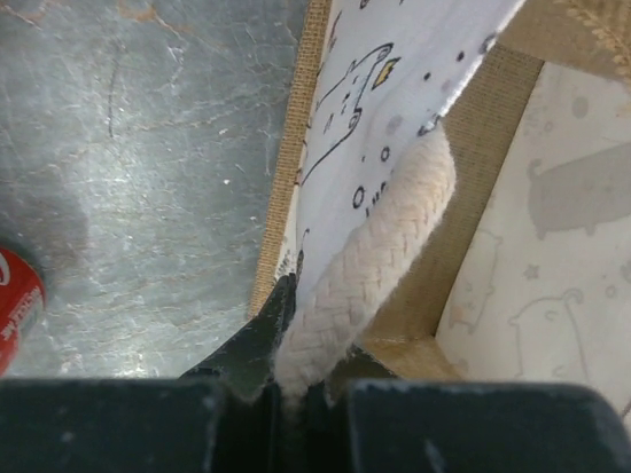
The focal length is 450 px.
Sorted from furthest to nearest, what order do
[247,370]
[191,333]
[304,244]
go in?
[191,333]
[304,244]
[247,370]

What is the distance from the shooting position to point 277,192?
24.8cm

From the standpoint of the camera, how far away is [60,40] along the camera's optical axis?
20.3 cm

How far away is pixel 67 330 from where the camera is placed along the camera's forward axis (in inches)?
10.59

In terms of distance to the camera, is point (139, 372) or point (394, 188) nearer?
point (394, 188)

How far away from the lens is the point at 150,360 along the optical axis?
0.29 metres

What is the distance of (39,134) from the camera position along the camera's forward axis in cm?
21.9

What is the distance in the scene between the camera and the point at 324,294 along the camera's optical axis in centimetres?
7.9

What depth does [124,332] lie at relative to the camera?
276mm

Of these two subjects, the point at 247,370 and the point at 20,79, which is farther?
the point at 20,79

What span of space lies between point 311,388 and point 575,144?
0.19 meters

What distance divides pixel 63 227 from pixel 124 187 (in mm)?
42

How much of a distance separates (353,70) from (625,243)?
0.13m

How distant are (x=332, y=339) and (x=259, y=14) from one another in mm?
184

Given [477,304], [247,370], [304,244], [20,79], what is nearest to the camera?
[247,370]

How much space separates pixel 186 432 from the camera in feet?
0.10

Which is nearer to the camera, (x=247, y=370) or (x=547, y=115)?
(x=247, y=370)

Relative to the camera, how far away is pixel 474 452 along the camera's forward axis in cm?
3.1

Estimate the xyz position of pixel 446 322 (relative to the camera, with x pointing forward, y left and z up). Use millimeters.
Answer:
(279, -82, -54)

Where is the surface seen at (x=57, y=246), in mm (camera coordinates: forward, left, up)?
(245, 144, -6)

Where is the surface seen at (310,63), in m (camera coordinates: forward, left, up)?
(0.219, 0.003, 0.084)

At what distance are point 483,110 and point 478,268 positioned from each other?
0.286ft

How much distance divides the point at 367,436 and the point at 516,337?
22.0cm
